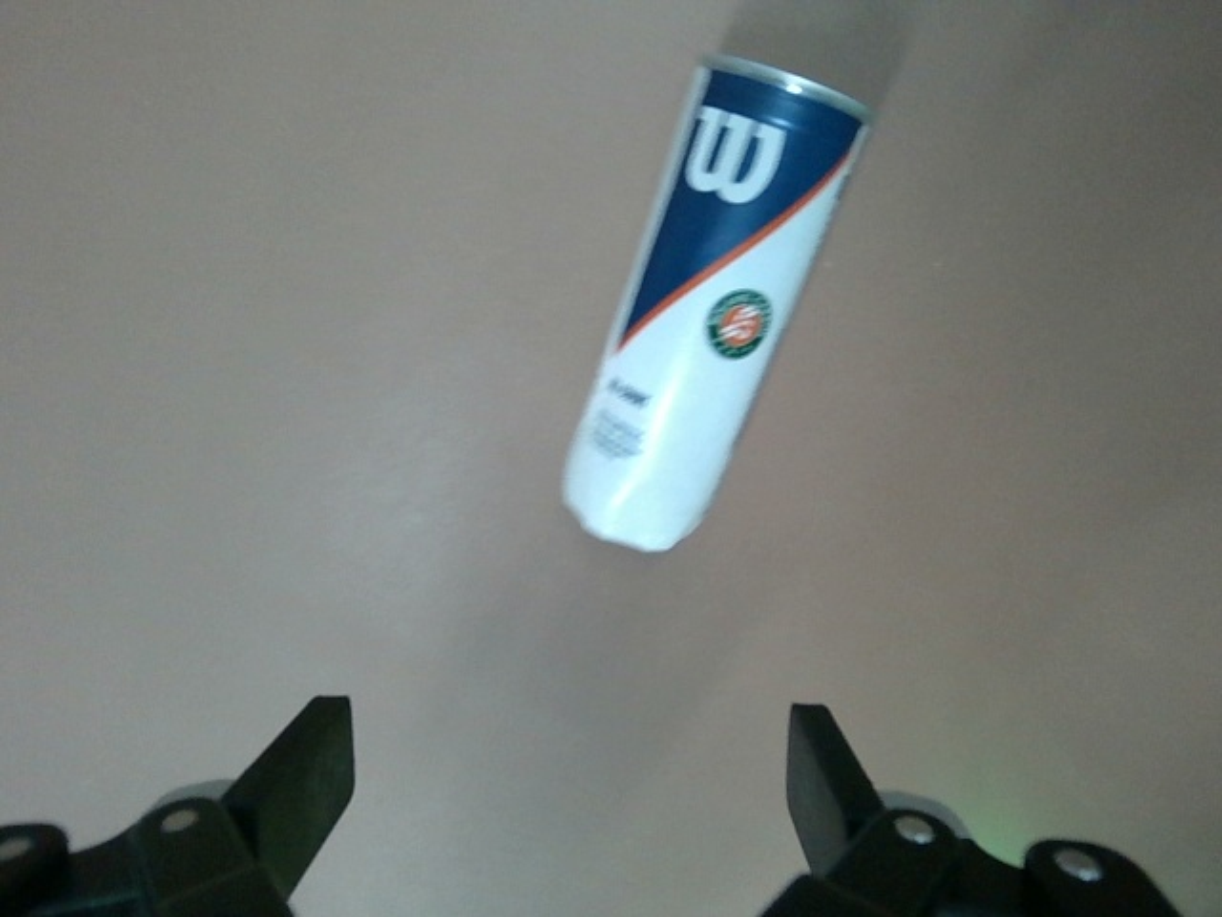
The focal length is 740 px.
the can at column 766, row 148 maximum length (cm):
21
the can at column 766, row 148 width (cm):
7
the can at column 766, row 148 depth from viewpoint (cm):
28
